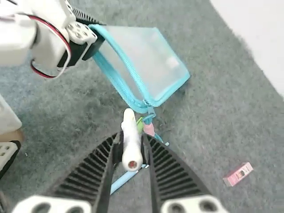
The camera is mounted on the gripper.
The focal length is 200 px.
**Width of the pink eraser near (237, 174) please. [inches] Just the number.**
0.8

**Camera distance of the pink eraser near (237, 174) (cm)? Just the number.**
37.1

